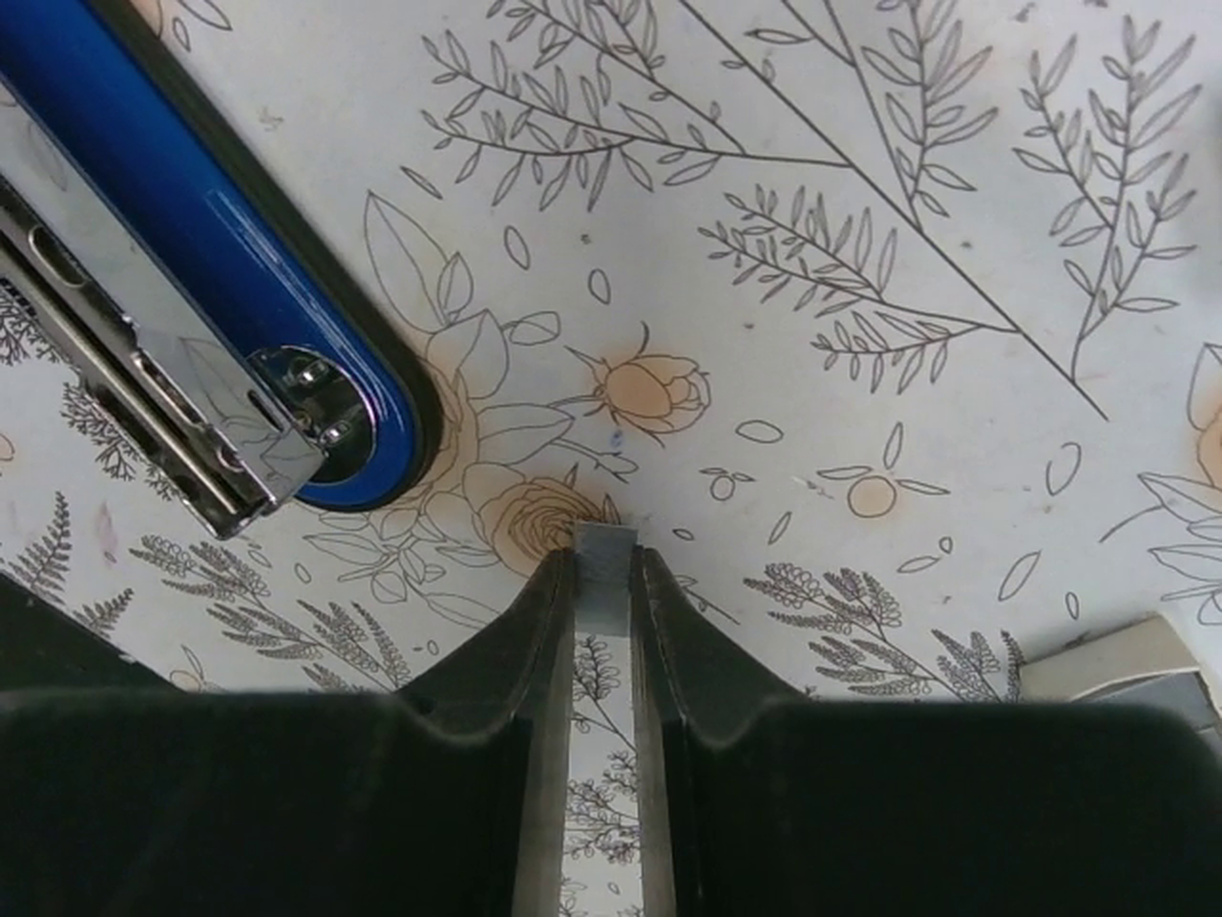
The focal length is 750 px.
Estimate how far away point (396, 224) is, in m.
0.129
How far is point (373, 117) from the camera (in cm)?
12.0
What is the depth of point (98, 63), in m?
0.113
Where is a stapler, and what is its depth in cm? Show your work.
Location: (260, 381)
Edge pixels: (69, 358), (278, 188)
Apparent size = √((278 - 69)² + (358 - 188)²) = 269 px
Real size ≈ 4.3 cm
Distance = focal length · real size / apparent size = 750 · 4.3 / 269 = 12.0 cm
